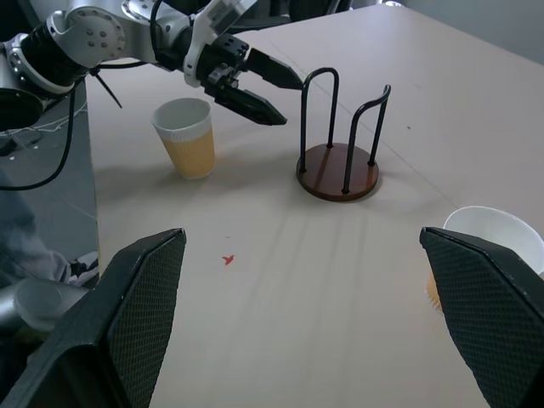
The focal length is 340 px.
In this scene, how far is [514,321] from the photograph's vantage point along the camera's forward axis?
0.065 meters

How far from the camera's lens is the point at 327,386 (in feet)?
0.863

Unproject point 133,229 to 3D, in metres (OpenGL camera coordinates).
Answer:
(-0.154, -0.025, -0.385)

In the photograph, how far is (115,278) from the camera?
0.069 meters

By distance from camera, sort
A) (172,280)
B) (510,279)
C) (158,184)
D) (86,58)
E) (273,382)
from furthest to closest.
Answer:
(158,184)
(86,58)
(273,382)
(172,280)
(510,279)

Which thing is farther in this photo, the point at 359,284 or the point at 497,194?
the point at 497,194

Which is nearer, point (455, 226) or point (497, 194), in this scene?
point (455, 226)

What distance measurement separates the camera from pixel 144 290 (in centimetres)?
7.1

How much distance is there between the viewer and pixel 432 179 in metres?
0.414

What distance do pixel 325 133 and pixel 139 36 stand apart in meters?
0.268

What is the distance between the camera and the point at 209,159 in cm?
42.8

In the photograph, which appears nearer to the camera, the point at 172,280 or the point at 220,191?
the point at 172,280

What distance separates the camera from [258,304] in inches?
12.29

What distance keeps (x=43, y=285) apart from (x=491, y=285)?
56.8 centimetres

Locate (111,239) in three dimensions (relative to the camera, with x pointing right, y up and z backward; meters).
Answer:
(-0.176, -0.036, -0.377)

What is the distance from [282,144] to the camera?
0.475 meters

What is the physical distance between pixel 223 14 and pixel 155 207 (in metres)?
0.224

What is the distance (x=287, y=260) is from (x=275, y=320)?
0.064 metres

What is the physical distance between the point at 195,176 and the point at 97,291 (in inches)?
14.82

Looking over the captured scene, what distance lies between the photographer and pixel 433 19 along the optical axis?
798 millimetres

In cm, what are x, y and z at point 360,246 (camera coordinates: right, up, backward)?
(9.7, -4.1, -35.3)

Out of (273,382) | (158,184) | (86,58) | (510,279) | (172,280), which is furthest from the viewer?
(158,184)

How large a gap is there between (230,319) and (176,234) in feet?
0.747
